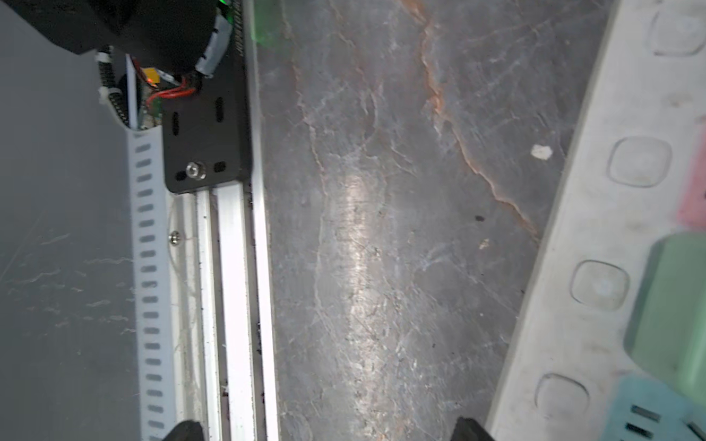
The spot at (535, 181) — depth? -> Somewhere near 169 millimetres.
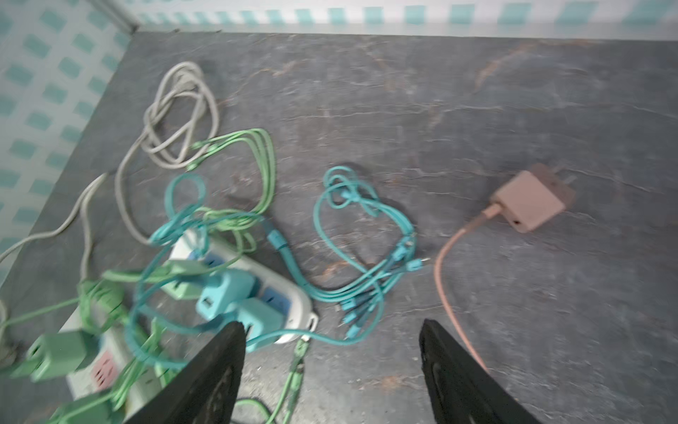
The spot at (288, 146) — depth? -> Somewhere near 325 millimetres.
